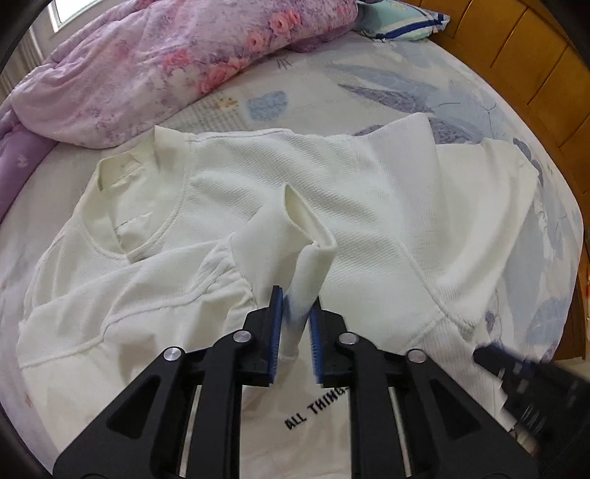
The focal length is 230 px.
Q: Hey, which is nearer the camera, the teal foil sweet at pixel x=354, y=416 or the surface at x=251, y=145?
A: not found
Q: Where in the image can you see a sleeve cuff?
A: x=306, y=265
Q: Give a pixel on the leaf-print sheet, and its distance along the optical axis in inches.
A: x=424, y=88, 13.6 inches
Q: Which one is less deep in the scene, the surface at x=330, y=149 or the surface at x=368, y=292?
A: the surface at x=368, y=292
Q: What is the Euclidean distance between the surface at x=169, y=88 and the cream sweatshirt at pixel x=369, y=199?
A: 11.7 inches
